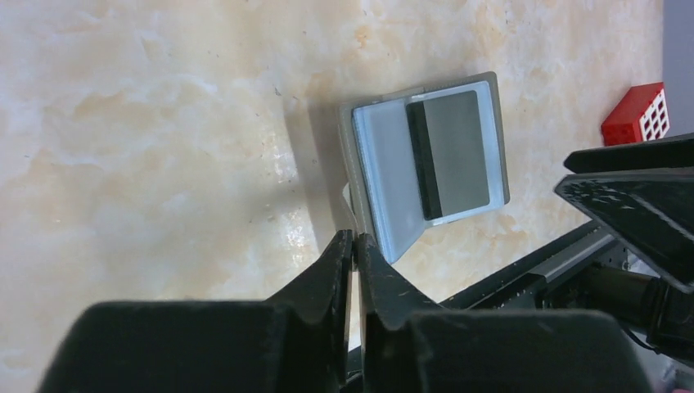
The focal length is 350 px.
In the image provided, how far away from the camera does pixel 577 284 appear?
0.40 m

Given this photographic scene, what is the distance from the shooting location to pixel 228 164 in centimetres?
19.2

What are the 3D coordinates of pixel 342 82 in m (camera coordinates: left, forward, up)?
(0.007, 0.225, 0.073)

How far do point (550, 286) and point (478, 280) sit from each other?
11.4cm

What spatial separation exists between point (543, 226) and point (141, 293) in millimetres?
360

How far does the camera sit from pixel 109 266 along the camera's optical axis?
16.6cm

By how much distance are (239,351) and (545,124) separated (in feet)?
1.28

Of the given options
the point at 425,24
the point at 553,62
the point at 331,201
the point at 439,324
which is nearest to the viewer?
the point at 439,324

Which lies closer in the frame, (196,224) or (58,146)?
(58,146)

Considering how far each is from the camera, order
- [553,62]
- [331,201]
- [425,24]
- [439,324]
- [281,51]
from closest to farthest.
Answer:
[439,324] < [281,51] < [331,201] < [425,24] < [553,62]

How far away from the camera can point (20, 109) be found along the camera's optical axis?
14.5 cm

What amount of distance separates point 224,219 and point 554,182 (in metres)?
0.33

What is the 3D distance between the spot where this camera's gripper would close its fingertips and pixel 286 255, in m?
0.08

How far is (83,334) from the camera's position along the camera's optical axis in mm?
32

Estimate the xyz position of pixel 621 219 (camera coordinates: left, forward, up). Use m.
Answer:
(-0.151, 0.197, -0.013)

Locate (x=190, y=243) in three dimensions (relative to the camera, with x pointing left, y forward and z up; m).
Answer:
(0.085, 0.185, -0.025)

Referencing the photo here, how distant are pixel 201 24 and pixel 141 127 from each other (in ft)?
0.20

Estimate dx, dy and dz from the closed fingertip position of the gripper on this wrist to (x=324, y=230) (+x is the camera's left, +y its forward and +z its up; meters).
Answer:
(0.018, 0.078, -0.002)

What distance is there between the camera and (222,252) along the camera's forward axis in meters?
0.19

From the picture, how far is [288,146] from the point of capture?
0.688 ft

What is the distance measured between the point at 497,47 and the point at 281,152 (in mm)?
219

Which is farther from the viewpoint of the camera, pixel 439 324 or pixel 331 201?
pixel 331 201

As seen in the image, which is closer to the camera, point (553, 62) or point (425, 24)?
point (425, 24)

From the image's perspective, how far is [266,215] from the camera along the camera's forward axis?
206mm

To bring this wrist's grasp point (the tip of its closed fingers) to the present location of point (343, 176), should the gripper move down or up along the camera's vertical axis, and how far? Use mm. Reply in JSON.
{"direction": "up", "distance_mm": 33}

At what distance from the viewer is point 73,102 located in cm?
15.4

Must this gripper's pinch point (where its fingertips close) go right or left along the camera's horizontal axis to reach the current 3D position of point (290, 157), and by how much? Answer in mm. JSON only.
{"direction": "left", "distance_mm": 37}
